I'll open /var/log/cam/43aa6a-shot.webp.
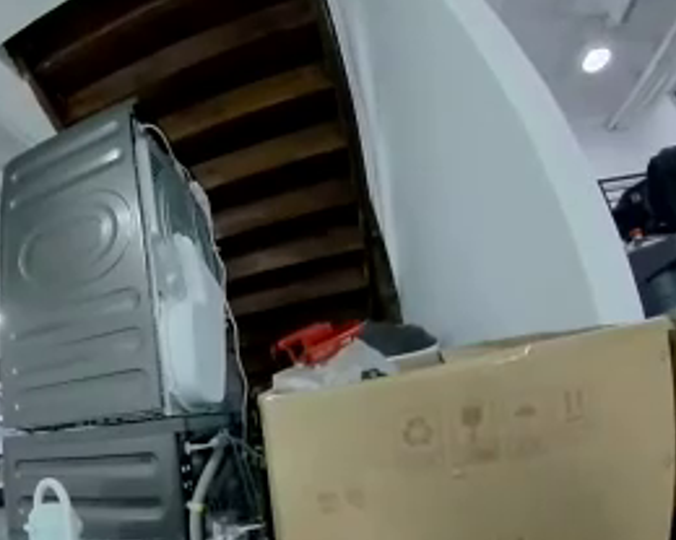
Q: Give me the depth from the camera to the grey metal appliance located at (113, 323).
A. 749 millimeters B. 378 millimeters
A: A
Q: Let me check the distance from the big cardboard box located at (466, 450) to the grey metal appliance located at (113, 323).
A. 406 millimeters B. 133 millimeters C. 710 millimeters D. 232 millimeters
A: C
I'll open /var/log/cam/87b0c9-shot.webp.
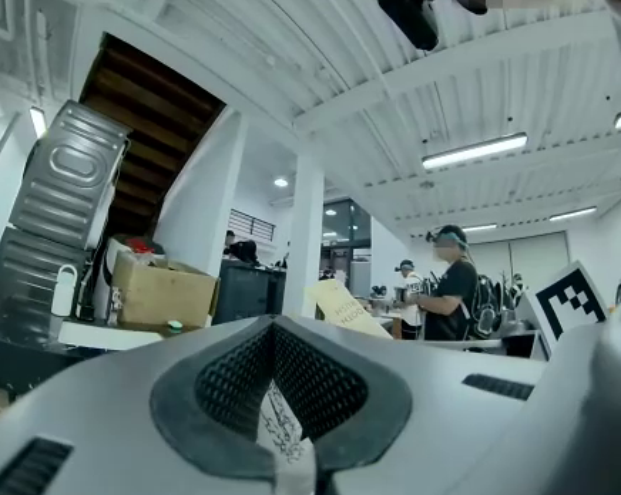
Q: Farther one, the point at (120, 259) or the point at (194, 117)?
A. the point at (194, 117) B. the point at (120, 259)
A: A
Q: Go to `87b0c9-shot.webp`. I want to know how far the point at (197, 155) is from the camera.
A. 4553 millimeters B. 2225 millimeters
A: B
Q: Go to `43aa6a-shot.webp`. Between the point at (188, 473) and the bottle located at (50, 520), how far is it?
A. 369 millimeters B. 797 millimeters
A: A
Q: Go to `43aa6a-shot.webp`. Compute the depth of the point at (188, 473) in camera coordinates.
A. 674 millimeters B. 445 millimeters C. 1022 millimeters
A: A
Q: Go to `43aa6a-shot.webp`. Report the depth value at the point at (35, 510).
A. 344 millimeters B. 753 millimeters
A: A
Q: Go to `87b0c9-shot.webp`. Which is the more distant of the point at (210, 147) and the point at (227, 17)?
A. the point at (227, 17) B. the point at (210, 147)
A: B
